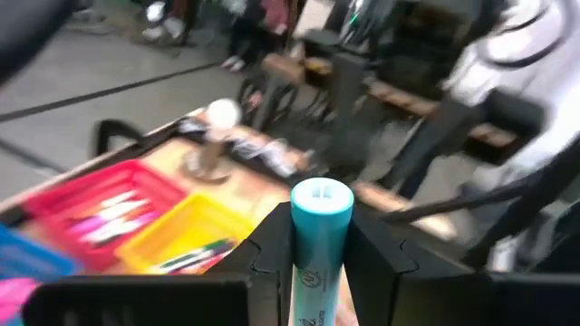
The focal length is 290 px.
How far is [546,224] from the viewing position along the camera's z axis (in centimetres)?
164.6

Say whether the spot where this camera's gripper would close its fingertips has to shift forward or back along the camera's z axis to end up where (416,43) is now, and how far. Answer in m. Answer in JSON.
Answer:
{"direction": "forward", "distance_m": 0.103}

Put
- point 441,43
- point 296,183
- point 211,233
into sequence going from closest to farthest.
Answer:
point 441,43 < point 211,233 < point 296,183

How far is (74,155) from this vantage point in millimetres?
1646

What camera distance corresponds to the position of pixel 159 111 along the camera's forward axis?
8.165 ft

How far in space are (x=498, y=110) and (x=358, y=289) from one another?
0.18 m

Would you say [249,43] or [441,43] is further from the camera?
[249,43]

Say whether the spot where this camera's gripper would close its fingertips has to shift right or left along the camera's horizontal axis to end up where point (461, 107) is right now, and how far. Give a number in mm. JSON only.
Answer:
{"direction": "right", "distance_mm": 108}

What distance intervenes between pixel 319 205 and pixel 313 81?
18.5 centimetres

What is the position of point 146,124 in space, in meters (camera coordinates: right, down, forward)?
(-1.115, -0.316, 2.237)

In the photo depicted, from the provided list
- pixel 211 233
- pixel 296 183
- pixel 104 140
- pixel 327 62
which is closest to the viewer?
pixel 327 62

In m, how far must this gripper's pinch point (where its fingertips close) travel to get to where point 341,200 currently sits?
0.03

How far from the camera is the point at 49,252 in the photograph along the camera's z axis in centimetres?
28.3

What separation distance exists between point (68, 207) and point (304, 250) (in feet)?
1.33

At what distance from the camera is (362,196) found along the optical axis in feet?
2.37

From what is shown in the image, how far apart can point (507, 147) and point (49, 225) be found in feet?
1.43

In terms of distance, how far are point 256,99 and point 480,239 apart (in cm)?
209.8

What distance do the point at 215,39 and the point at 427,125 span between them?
15.193 feet

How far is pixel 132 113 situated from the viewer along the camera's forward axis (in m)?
2.29

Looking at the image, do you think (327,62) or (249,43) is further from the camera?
(249,43)

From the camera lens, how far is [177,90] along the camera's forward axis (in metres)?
3.04

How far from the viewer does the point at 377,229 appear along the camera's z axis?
0.264 ft

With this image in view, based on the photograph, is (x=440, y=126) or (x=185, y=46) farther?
(x=185, y=46)

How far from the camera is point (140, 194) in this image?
1.475 feet

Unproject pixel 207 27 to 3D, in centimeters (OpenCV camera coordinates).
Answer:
(-122.2, -199.2, 420.4)

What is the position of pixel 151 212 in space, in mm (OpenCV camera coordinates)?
(-207, 69, 431)

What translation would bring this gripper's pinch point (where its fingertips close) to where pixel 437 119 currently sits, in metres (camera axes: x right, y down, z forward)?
(0.094, -0.053, 0.100)
